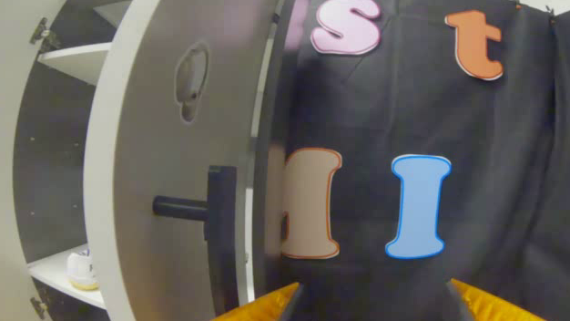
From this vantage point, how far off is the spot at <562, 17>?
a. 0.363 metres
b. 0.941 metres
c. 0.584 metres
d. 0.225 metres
c. 0.584 metres
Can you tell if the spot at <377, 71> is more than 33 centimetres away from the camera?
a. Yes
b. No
a. Yes
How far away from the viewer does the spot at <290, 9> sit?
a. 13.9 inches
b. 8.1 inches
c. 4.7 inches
a. 13.9 inches
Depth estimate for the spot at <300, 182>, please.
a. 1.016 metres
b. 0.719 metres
b. 0.719 metres
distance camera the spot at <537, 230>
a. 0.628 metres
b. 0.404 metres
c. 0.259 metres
a. 0.628 metres
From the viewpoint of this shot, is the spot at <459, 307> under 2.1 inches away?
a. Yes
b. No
b. No
